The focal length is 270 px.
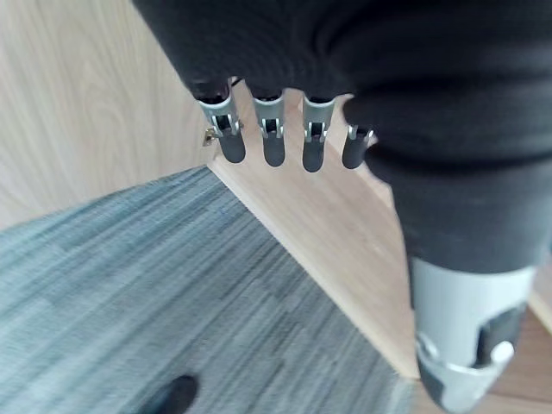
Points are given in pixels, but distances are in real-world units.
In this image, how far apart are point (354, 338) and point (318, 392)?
15.2 centimetres

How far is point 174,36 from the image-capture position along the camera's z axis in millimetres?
66

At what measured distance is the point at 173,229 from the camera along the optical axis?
52.5 centimetres

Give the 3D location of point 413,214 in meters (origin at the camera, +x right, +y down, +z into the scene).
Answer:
(0.030, -0.002, 0.062)

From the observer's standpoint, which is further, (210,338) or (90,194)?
(210,338)

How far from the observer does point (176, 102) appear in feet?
1.14

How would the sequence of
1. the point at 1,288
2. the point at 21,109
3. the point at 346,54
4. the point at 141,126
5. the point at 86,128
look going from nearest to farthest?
the point at 346,54 < the point at 21,109 < the point at 86,128 < the point at 141,126 < the point at 1,288

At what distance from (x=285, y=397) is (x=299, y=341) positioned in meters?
0.10

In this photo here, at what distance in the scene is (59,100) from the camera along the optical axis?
0.837ft

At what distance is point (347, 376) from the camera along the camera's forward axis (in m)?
0.60

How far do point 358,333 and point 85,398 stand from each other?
0.54 m

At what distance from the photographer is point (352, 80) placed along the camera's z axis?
0.06 metres

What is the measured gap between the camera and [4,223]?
0.40 meters

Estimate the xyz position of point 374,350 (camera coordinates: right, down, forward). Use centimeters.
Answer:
(22.8, 31.3, 66.5)

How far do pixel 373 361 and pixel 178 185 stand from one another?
0.61 meters

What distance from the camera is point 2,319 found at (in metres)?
0.37

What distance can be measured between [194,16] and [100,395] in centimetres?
51.5

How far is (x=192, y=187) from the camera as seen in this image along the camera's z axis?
1.884ft

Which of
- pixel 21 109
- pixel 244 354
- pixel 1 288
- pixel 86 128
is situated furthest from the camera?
pixel 244 354

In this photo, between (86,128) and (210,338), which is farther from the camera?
(210,338)

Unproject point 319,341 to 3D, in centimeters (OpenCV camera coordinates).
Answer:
(8.3, 26.3, 59.8)

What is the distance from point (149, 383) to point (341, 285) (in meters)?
0.40

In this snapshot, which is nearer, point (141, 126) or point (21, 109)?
point (21, 109)
